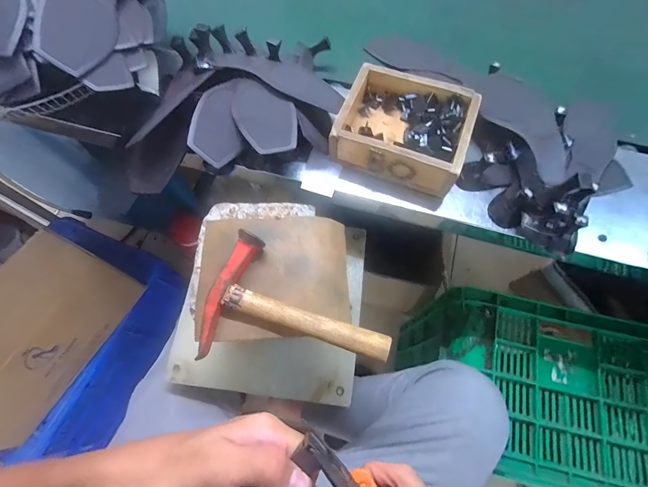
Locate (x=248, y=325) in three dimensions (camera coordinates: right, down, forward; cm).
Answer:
(-8.6, 9.3, 37.8)

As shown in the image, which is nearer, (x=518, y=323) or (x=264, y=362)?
(x=264, y=362)

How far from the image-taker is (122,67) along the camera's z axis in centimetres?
45.9

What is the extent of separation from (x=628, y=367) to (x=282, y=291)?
645 mm

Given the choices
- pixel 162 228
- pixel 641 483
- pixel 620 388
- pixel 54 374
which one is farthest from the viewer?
pixel 162 228

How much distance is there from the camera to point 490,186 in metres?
0.49

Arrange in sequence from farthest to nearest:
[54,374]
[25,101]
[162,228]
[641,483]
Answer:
[162,228]
[54,374]
[641,483]
[25,101]

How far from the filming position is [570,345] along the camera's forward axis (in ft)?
2.04

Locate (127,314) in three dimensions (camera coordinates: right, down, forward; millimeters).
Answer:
(-536, 195, 911)

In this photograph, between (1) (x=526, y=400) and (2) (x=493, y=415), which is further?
(1) (x=526, y=400)

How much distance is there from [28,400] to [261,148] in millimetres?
790

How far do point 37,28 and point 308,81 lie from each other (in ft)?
1.11

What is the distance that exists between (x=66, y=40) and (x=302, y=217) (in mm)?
376

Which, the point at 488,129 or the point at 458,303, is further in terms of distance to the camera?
the point at 458,303

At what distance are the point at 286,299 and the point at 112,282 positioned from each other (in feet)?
2.12

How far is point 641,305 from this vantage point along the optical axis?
0.88 m

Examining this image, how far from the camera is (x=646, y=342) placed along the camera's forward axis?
61.3cm

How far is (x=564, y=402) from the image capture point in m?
0.59

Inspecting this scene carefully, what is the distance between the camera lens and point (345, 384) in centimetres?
49.4

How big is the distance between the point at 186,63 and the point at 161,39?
4.7 cm

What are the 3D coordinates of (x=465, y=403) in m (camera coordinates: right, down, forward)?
(0.188, 0.212, 0.443)

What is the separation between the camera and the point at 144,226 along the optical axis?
1.25 m

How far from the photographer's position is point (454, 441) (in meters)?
0.43
